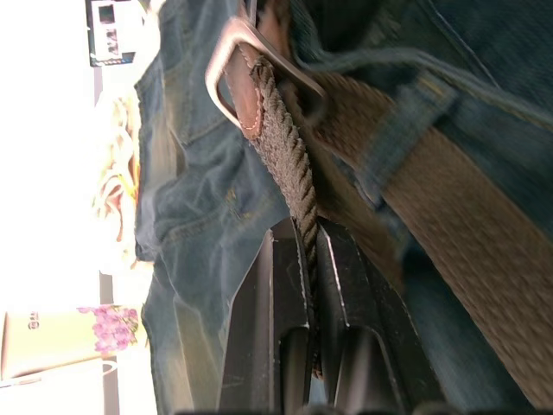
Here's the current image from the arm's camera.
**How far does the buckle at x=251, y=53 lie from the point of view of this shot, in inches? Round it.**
It's roughly 4 inches from the lens.

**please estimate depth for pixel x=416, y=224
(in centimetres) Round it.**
It's roughly 10 centimetres from the lens.

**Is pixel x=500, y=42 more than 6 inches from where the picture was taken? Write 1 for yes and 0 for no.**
0

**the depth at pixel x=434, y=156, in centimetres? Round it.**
10 centimetres, roughly.

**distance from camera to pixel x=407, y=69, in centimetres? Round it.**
Close to 11 centimetres.

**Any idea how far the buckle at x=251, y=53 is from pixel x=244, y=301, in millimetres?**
Around 82 millimetres, point to point.

